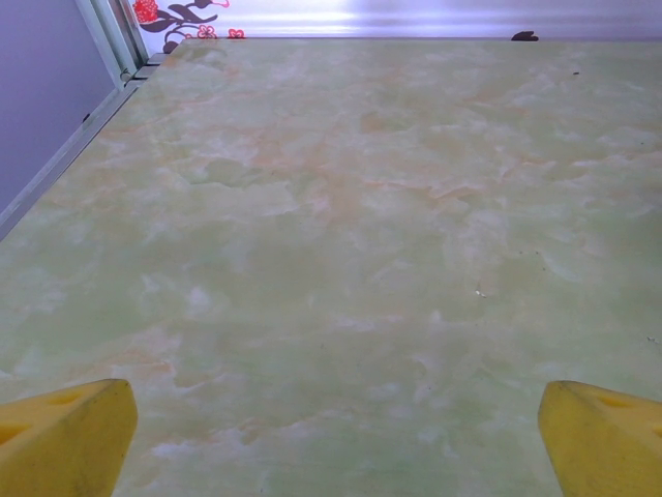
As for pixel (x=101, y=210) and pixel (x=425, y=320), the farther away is pixel (x=101, y=210).
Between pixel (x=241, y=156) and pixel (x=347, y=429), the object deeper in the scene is pixel (x=241, y=156).
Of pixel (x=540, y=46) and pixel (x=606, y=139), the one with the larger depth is pixel (x=540, y=46).
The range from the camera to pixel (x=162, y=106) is 336 mm.
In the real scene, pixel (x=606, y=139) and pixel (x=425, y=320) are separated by 197 mm, point to point.
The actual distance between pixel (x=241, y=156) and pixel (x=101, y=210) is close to 95 mm.
